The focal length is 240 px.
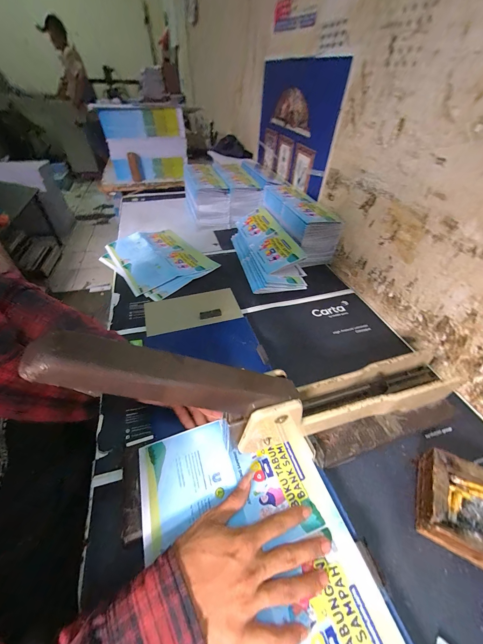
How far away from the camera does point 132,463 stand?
31.7cm

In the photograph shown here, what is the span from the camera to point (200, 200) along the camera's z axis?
2.755ft

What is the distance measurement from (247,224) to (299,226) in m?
0.209

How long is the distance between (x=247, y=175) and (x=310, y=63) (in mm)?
346

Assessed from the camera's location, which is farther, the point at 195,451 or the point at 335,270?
the point at 335,270

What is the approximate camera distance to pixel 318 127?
77.2 centimetres

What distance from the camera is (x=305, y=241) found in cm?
67.1

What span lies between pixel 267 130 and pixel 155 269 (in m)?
0.856

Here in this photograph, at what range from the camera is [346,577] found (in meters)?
0.245

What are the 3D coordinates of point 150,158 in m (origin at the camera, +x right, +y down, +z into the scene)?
(-0.420, -0.747, 1.136)

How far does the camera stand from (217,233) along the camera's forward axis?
90.3 centimetres

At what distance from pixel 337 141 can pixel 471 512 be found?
81.1cm

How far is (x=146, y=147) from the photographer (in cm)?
111.0

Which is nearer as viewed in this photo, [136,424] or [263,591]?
[263,591]

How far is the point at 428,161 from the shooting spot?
45.9 cm

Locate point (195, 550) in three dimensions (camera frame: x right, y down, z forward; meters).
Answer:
(-0.044, 0.216, 0.222)

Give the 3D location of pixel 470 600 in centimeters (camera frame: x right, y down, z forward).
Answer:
(24.3, 29.7, 25.6)

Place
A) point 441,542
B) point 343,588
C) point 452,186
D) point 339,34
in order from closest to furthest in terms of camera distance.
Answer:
point 343,588 → point 441,542 → point 452,186 → point 339,34

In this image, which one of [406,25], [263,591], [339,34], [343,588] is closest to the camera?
[263,591]

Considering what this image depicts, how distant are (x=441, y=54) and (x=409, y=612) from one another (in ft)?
2.593

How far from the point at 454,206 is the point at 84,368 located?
0.575 metres

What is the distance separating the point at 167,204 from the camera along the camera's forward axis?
106.1cm

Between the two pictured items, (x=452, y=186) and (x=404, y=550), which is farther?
(x=452, y=186)
